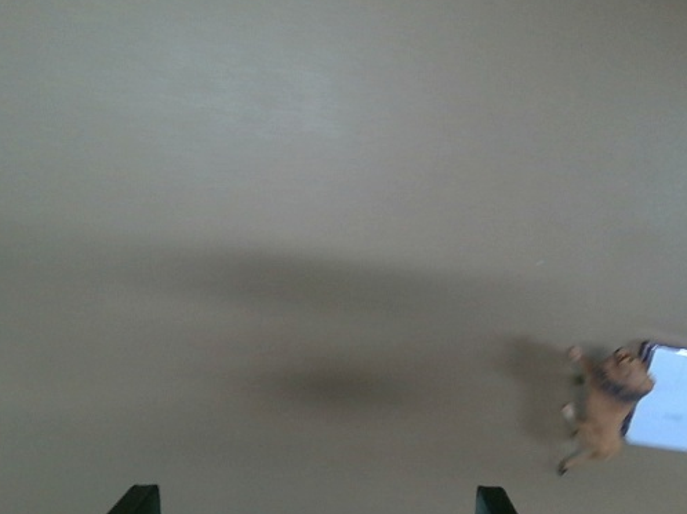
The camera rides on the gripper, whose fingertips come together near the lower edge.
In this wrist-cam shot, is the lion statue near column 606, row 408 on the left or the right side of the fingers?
right
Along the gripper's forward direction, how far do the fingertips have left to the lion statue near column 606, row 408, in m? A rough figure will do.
approximately 0.23 metres
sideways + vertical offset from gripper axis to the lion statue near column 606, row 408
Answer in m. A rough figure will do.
right: 0.20 metres, down: 0.04 metres
